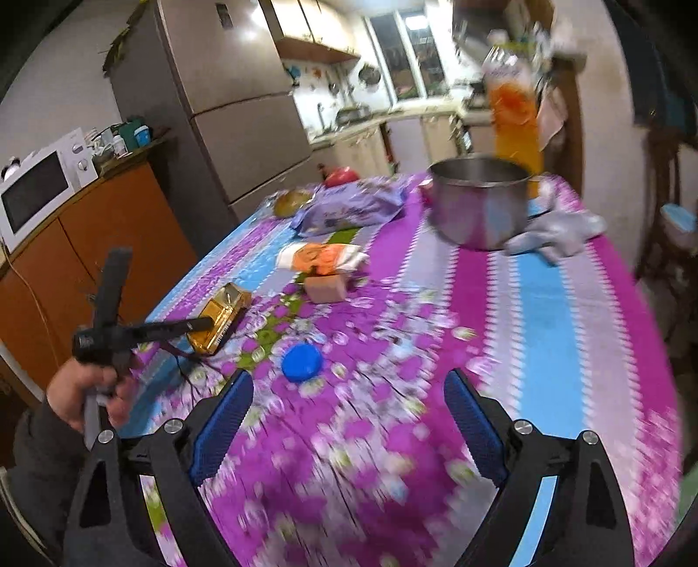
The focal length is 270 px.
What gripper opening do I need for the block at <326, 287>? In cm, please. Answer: ~3.0cm.
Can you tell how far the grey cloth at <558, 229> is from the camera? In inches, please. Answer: ~9.0in.
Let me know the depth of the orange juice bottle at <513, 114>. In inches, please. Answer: ~11.1in.
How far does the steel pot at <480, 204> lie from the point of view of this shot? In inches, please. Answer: ~10.2in.
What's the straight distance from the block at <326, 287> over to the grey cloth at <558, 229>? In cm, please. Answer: ~27.5cm.
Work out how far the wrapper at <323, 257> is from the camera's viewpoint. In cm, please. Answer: ~28.8cm.
